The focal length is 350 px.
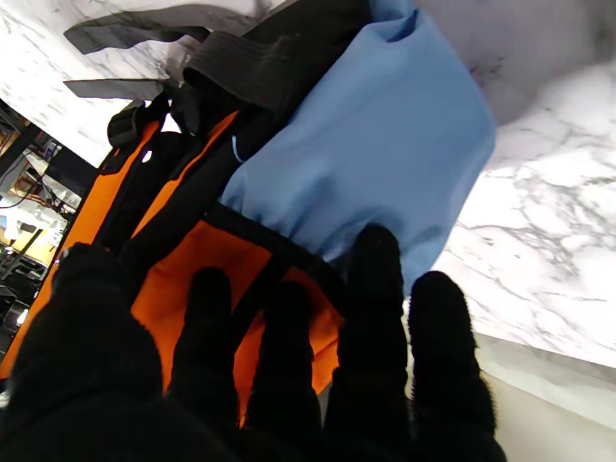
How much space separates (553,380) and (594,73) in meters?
0.56

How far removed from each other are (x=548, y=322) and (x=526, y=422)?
0.31 meters

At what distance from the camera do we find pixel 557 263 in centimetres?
26.5

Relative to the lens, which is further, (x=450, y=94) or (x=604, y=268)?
(x=604, y=268)

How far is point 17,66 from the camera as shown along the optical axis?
48.8cm

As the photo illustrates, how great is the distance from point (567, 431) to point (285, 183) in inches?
24.77

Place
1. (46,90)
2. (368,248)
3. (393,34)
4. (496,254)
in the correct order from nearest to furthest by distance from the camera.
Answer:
1. (368,248)
2. (393,34)
3. (496,254)
4. (46,90)

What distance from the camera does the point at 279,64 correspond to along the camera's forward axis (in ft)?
0.46

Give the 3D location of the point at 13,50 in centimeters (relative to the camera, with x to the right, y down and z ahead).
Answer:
(-39.5, -24.3, 44.2)

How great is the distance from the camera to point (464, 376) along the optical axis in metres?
0.11

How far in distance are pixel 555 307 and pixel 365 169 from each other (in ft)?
0.93

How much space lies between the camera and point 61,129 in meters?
0.68

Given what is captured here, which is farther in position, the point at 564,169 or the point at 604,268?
the point at 604,268

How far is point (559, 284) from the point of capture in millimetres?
285

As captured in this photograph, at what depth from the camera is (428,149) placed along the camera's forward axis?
0.445ft

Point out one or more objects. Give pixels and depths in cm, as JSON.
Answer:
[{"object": "blue side pocket", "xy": [369, 142], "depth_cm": 13.0}]

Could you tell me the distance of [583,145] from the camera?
0.584 ft

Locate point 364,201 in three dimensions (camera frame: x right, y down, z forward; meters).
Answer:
(0.020, -0.011, 0.131)
